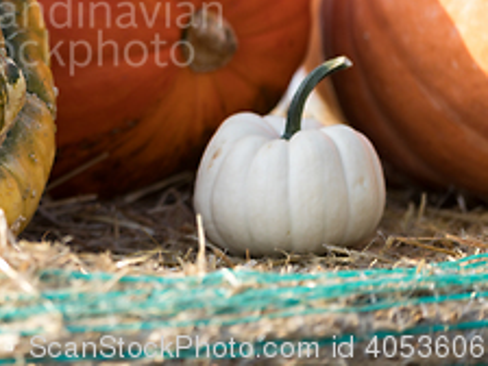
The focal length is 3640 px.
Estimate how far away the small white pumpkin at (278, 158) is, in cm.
157.2
